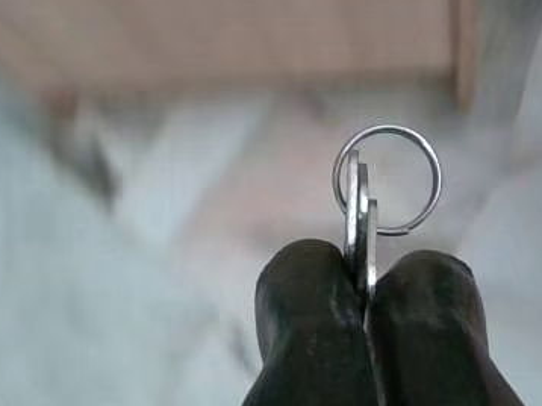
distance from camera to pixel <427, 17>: 23.1 inches
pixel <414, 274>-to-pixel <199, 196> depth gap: 29.3 inches
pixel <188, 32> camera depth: 26.2 inches
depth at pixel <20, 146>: 36.5 inches
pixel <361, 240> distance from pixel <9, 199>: 34.9 inches
